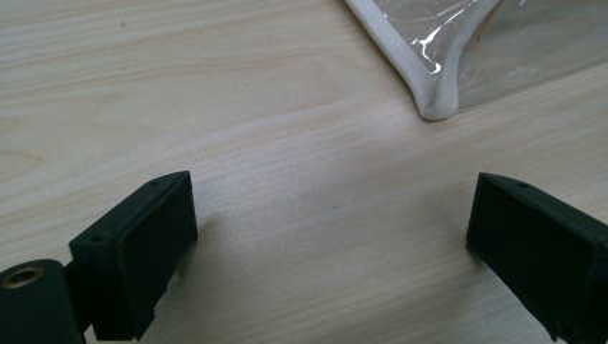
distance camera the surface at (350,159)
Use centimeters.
Approx. 11.5 centimeters

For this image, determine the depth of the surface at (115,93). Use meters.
Approx. 0.128 meters

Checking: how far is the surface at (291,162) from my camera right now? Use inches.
Approx. 4.5 inches

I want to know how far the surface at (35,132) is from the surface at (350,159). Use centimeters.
Approx. 12.2 centimeters

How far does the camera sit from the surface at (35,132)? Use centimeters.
Approx. 12.0 centimeters

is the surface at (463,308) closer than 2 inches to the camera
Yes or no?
No

